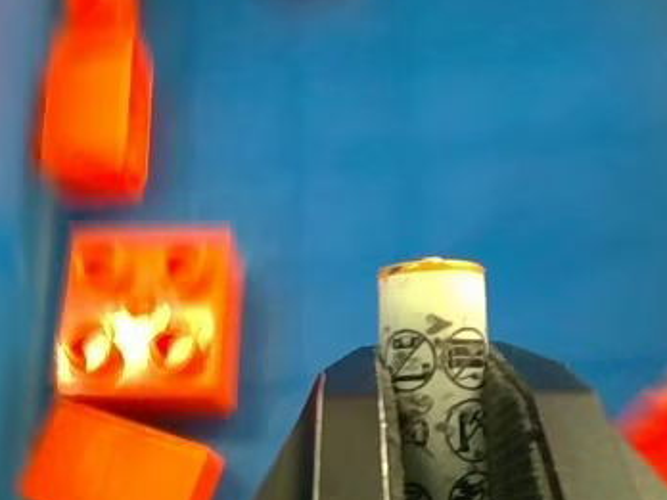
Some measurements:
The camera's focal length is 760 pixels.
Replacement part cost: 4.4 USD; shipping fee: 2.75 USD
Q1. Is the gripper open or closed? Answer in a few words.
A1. Closed around an object

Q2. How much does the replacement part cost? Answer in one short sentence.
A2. The replacement part costs 4.4 USD.

Q3. please estimate depth for pixel (411, 485)
A rough figure will do.
A3. 9 cm.

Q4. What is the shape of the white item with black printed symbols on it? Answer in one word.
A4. Cylinder

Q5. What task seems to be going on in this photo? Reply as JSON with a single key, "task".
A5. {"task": "picking up a battery"}

